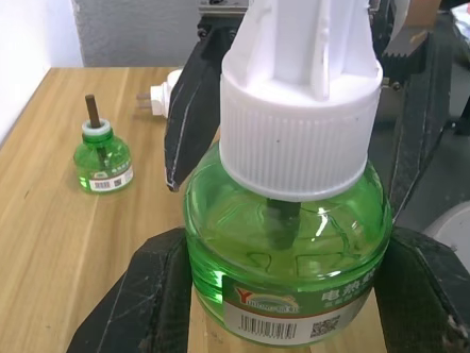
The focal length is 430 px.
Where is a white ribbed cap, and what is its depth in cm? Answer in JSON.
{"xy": [302, 70], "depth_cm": 6.3}
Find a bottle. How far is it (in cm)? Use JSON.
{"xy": [103, 155], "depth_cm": 31.6}
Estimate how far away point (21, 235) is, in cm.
28.7
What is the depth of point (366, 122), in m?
0.066
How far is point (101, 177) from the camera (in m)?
0.319
